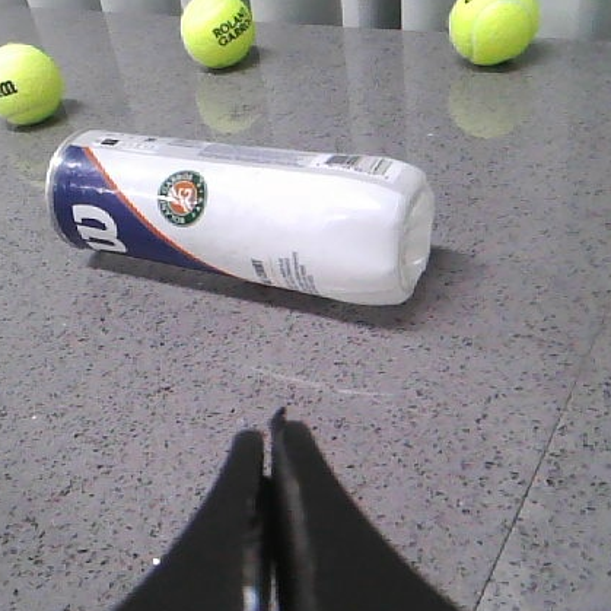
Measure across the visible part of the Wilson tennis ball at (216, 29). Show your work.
Actual size ~ 6.6 cm
Edges: (181, 29), (254, 29)
Size in the image = 254 - 181 = 73 px
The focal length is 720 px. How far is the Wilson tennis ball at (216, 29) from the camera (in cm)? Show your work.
Depth = focal length * actual size / size in the image = 720 * 6.6 / 73 = 65.1 cm
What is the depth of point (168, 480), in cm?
29.9
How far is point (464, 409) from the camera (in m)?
0.307
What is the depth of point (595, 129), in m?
0.484
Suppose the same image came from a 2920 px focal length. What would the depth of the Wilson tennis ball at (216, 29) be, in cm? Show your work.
Depth = focal length * actual size / size in the image = 2920 * 6.6 / 73 = 264.0 cm
